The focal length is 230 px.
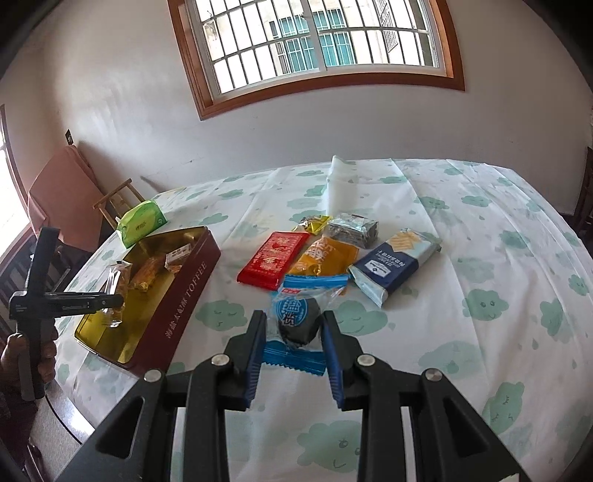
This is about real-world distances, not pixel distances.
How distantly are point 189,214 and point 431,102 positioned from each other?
1.240 meters

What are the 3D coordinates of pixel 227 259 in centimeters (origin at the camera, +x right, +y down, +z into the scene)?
(-10.0, 0.4, 33.9)

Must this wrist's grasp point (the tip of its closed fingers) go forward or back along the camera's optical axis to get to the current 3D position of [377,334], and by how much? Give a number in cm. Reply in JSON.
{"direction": "forward", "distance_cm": 6.8}

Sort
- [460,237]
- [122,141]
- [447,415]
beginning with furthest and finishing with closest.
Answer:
[122,141]
[460,237]
[447,415]

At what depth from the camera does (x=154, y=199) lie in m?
0.753

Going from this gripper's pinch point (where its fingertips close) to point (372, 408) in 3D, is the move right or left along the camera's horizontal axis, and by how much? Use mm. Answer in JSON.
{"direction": "right", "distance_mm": 23}

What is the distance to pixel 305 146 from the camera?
45.87 inches

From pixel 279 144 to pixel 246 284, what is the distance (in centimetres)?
112.5

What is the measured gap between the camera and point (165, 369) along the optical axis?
204mm

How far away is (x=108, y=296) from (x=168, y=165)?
154.3 cm

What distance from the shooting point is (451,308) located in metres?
0.191

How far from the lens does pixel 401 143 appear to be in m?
1.015

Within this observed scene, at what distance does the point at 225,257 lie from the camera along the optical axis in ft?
1.126

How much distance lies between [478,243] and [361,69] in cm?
114.1

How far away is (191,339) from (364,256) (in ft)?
0.775

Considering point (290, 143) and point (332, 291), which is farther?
point (290, 143)

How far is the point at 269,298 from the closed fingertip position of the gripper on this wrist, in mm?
137

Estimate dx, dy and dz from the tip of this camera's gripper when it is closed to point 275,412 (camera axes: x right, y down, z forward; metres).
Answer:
(-0.015, 0.094, 0.030)

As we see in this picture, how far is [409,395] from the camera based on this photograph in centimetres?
6.1

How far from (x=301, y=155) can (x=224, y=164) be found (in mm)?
508

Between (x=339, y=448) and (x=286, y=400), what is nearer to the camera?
(x=339, y=448)

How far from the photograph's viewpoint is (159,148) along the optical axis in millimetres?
1328

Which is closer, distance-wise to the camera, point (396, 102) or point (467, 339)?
point (467, 339)

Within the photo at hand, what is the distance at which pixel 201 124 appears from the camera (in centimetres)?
117.8

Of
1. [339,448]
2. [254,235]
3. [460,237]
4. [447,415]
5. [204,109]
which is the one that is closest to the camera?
[447,415]

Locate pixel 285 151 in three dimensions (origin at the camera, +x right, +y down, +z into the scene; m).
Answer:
(-0.040, -0.605, 1.209)

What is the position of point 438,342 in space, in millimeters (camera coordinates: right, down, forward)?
(137, 81, 171)
